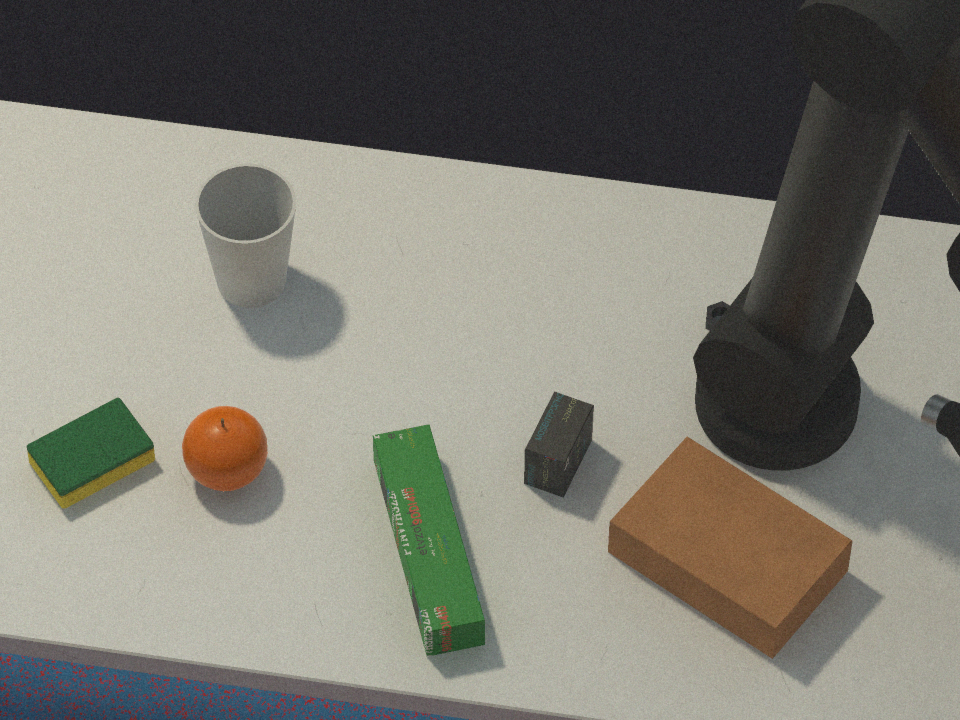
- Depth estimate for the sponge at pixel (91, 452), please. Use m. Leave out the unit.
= 3.36
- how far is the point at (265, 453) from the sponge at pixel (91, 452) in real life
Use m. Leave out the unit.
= 0.15
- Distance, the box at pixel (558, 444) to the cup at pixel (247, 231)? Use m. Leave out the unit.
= 0.37
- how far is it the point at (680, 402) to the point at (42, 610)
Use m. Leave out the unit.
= 0.59
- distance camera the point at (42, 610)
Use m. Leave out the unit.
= 3.30
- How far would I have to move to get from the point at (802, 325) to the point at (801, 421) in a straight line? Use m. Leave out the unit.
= 0.15
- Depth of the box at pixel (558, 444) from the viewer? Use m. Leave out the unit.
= 3.33
